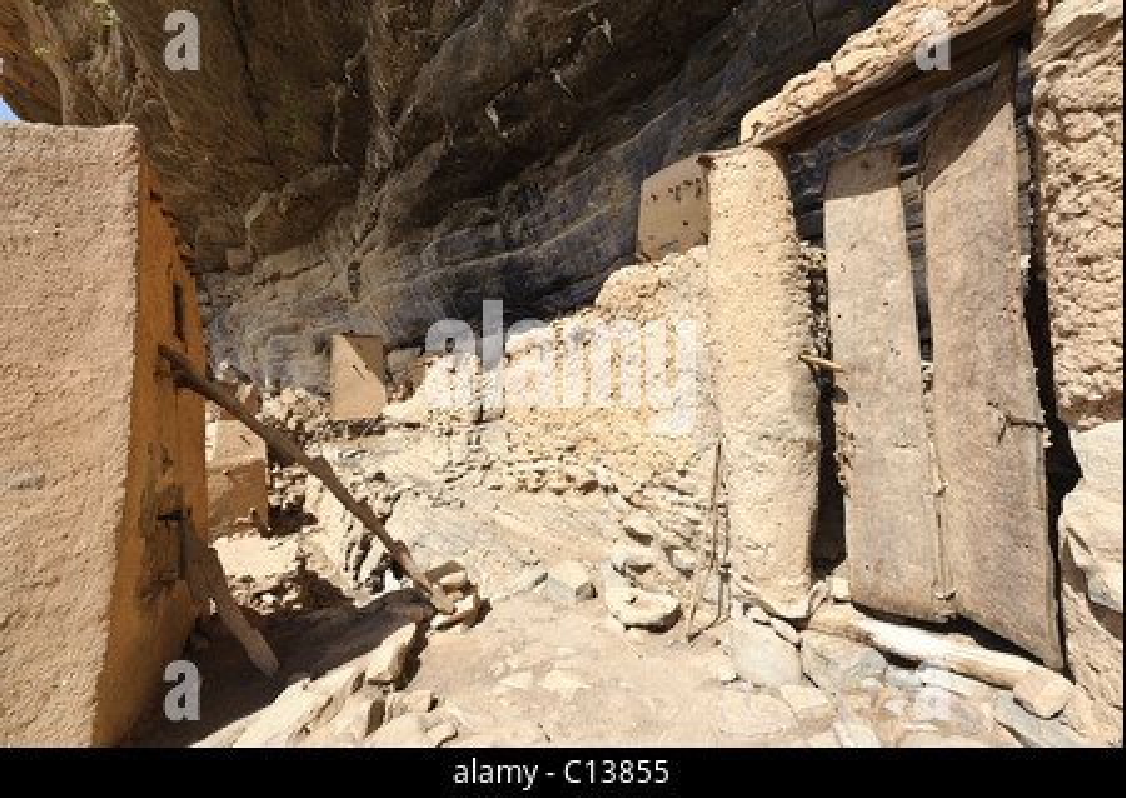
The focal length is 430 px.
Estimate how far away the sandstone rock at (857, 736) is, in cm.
212.9
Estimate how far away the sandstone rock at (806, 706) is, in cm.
238.1
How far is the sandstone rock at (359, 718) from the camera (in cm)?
245.1
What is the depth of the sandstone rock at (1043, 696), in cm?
198.6
